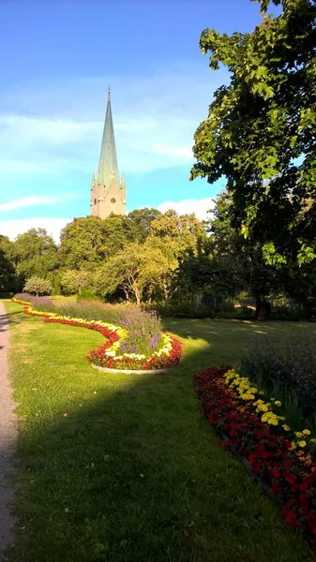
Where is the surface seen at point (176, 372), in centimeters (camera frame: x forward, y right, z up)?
(757, 40, -194)

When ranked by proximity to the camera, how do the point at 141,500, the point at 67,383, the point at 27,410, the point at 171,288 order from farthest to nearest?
the point at 171,288, the point at 67,383, the point at 27,410, the point at 141,500

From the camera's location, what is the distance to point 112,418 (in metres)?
4.71

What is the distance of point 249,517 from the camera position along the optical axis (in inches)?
107

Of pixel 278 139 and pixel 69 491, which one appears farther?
pixel 278 139

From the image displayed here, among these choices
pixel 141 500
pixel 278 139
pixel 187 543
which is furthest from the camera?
pixel 278 139

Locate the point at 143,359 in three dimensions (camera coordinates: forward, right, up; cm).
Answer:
(768, -30, -168)

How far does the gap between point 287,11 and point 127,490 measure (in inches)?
201

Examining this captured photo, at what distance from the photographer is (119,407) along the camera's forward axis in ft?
16.7

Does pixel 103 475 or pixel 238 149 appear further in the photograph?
pixel 238 149

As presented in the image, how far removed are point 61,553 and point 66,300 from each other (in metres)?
34.9

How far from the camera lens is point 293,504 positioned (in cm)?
254

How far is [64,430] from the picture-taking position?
167 inches

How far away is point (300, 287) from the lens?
804 cm

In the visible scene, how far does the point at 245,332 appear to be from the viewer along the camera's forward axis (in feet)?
51.0

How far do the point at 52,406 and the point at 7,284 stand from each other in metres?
51.0

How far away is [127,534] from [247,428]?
5.20 ft

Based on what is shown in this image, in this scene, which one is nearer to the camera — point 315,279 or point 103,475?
point 103,475

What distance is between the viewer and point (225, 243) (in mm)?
23781

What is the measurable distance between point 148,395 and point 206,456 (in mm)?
2223

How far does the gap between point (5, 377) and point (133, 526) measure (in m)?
5.30

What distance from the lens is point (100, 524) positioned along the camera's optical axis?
8.45 ft

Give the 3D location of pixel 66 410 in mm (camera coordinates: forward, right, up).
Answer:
(4965, -1277, -1805)
